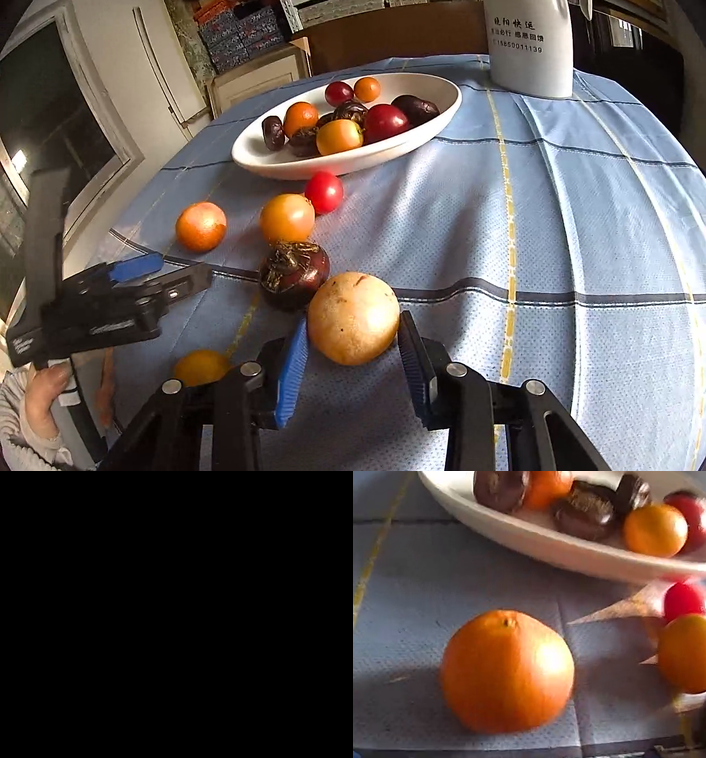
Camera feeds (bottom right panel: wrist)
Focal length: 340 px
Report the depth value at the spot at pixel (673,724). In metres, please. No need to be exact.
0.14
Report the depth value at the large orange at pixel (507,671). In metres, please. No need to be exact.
0.10
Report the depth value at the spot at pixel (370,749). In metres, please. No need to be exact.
0.11
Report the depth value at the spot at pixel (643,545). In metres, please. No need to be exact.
0.20
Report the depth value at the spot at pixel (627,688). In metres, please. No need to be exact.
0.15
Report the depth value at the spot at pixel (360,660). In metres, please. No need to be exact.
0.14
